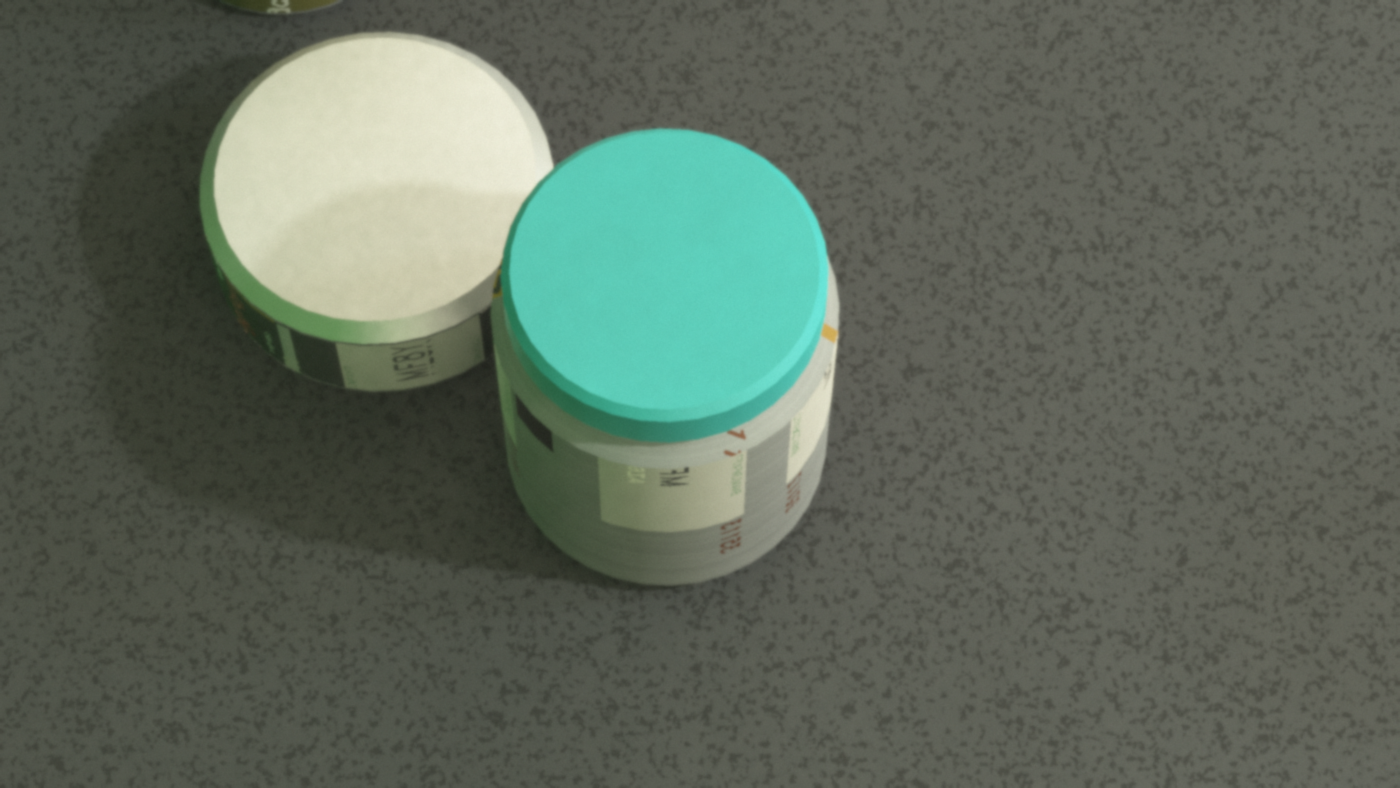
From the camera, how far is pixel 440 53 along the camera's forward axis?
788 mm

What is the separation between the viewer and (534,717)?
2.474 ft

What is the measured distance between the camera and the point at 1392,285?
2.632ft

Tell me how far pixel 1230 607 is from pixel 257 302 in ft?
0.791

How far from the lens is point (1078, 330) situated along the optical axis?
2.614 ft

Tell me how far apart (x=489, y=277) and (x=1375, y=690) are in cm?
23.0

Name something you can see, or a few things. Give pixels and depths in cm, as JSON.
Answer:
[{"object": "can", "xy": [370, 207], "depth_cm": 77.0}]

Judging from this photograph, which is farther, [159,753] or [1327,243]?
[1327,243]

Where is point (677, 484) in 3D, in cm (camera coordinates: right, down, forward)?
(-0.5, 2.0, 70.7)

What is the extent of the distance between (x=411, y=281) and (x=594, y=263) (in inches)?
3.13

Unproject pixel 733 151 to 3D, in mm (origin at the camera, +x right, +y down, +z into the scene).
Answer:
(7, -53, 708)

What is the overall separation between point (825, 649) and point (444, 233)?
13.3 centimetres

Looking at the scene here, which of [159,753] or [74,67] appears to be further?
[74,67]

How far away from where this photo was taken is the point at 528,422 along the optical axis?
2.335ft

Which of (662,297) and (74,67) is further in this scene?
(74,67)

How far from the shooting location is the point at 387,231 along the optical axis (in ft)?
2.518

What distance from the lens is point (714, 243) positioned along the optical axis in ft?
2.293

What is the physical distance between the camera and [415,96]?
783 millimetres
